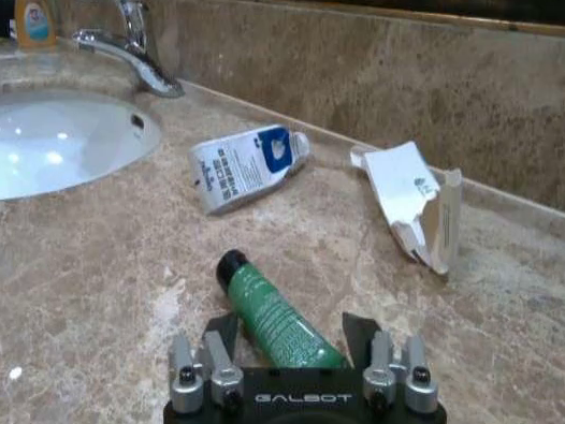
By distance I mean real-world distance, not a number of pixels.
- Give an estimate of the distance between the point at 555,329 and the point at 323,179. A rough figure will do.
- ~0.23 m
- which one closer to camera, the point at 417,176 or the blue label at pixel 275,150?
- It's the point at 417,176.
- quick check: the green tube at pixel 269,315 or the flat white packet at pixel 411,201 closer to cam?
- The green tube sits closer.
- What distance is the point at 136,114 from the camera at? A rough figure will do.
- Somewhere near 0.60 m.
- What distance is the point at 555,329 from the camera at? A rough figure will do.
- I'd estimate 0.24 m.
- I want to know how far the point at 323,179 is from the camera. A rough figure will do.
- Approximately 0.40 m.
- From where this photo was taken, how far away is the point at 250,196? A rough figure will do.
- Approximately 0.35 m.
